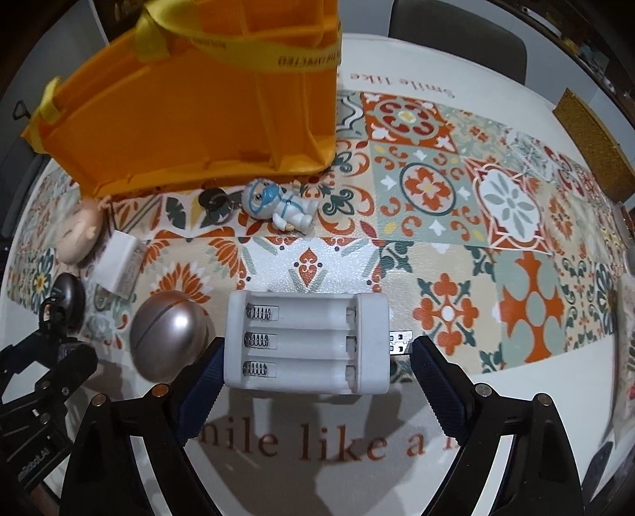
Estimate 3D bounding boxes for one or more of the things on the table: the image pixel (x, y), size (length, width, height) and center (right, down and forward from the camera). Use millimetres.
1. astronaut figurine keychain: [262, 199]; [46, 31, 26]; [-23, -35, 159] mm

